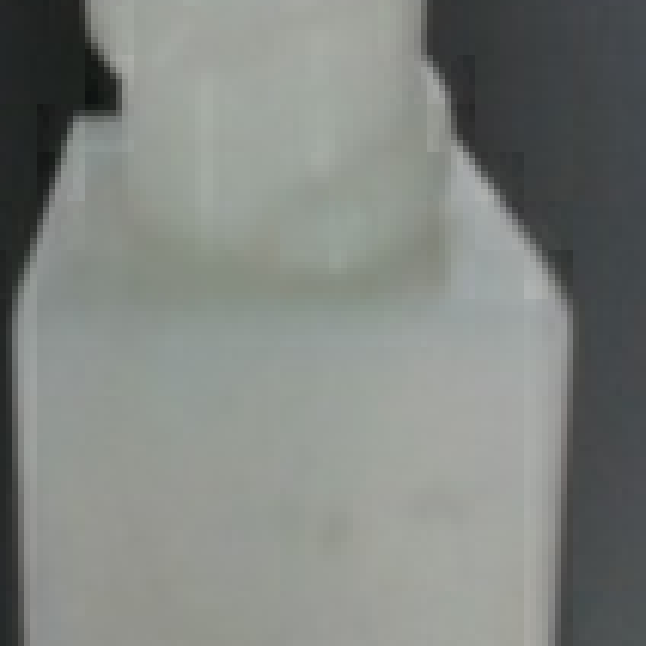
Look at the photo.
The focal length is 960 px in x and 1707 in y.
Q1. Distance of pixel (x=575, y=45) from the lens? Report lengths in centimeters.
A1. Roughly 13.2 centimeters

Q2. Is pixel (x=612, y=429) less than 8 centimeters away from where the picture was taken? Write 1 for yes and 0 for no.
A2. 0

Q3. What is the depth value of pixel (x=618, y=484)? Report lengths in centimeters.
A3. Roughly 14.6 centimeters

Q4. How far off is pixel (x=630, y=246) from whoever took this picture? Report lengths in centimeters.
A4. Roughly 13.9 centimeters

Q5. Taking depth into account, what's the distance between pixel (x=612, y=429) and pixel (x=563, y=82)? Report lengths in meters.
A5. Roughly 0.030 meters

